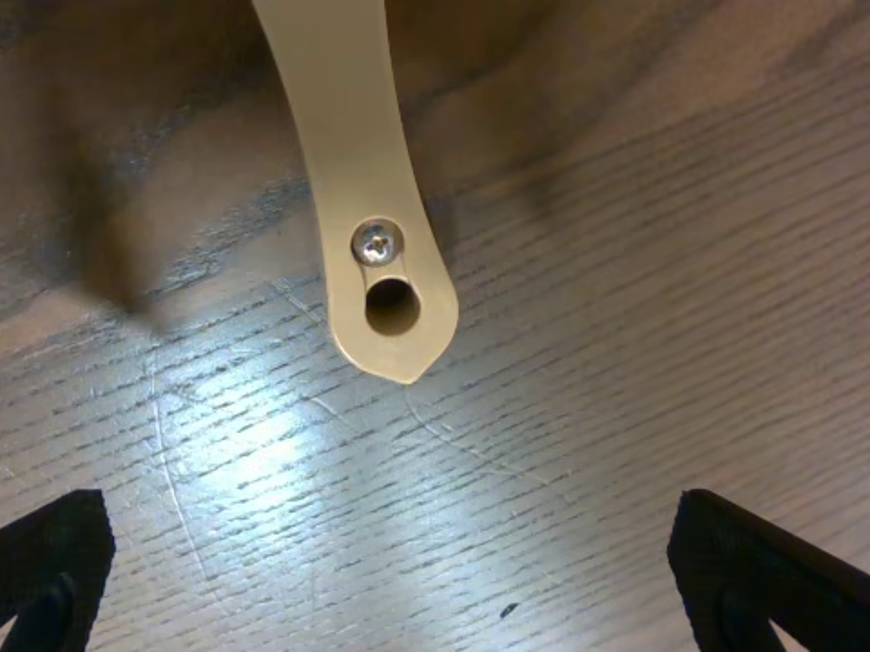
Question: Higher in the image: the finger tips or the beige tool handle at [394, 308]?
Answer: the beige tool handle at [394, 308]

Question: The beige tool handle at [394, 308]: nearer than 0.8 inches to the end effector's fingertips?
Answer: no

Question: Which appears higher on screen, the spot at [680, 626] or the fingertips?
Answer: the fingertips

